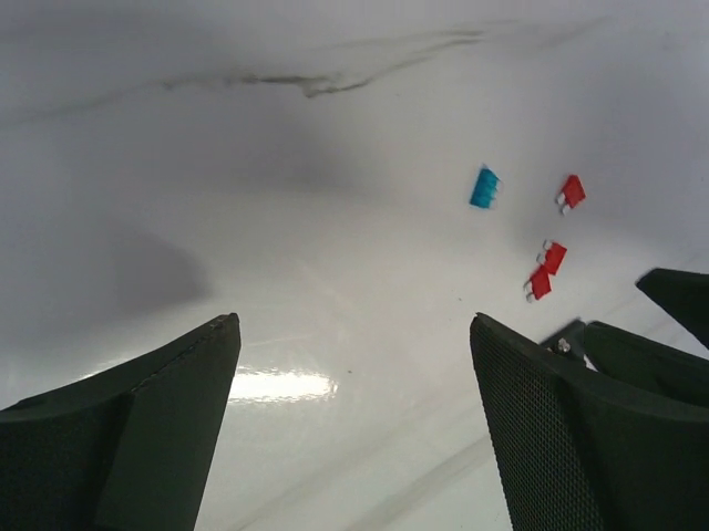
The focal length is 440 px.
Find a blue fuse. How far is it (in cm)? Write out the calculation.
Location: (489, 185)
Edge pixels: (480, 207), (492, 172)
Apparent span = sqrt((492 - 480)^2 + (207 - 172)^2) = 37 px
Actual span ≈ 1.9 cm
Depth = focal length * actual span / apparent span = 440 * 1.9 / 37 = 22.6 cm
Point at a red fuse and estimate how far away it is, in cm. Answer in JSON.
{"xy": [572, 194], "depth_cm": 26.5}
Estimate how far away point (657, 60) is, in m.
0.28
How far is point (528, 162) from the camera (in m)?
0.24
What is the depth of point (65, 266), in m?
0.13
